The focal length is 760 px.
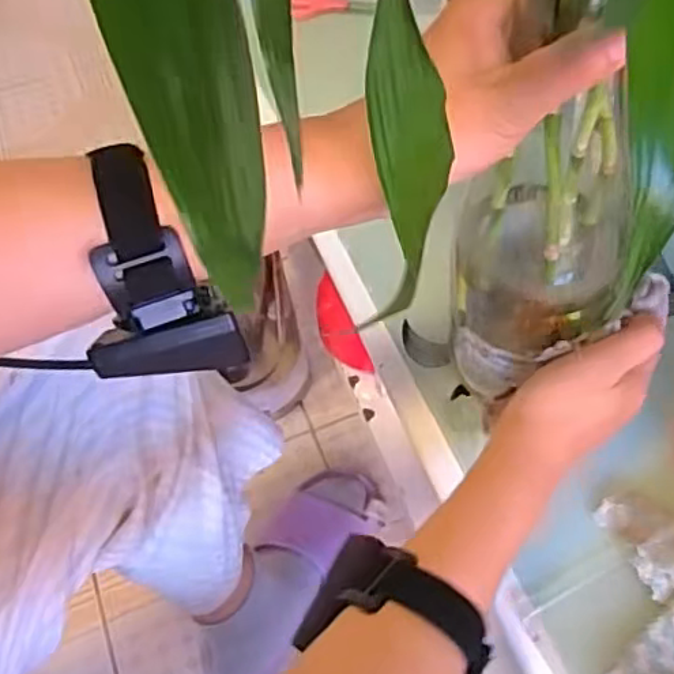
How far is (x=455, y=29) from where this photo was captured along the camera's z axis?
326 millimetres

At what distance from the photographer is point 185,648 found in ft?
2.781

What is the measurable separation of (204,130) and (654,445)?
370 millimetres

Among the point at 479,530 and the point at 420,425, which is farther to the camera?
the point at 420,425

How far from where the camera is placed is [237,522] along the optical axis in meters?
0.662

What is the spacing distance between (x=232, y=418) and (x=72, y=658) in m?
0.422

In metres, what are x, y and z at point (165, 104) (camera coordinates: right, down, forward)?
(-0.044, -0.061, 0.210)

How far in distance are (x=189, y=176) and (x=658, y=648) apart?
0.353 m

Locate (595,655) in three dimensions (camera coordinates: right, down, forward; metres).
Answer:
(0.144, 0.177, 0.401)

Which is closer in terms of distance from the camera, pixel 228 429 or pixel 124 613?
pixel 228 429

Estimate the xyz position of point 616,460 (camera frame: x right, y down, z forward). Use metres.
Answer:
(0.180, 0.080, 0.470)

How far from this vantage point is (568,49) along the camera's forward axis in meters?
0.293

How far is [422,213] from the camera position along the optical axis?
27.1cm

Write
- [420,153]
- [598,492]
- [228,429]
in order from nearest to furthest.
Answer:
[420,153]
[598,492]
[228,429]

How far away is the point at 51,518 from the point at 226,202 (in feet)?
1.047

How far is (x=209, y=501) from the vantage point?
59.7 centimetres

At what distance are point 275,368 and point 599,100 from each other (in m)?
0.644

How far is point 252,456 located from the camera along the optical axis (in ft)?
2.182

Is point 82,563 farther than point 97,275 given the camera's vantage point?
Yes

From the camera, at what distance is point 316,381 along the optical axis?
1.014 m

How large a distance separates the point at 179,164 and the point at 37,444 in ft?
0.958

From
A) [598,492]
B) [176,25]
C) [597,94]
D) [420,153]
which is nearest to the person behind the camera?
[176,25]

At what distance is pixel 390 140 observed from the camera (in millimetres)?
236
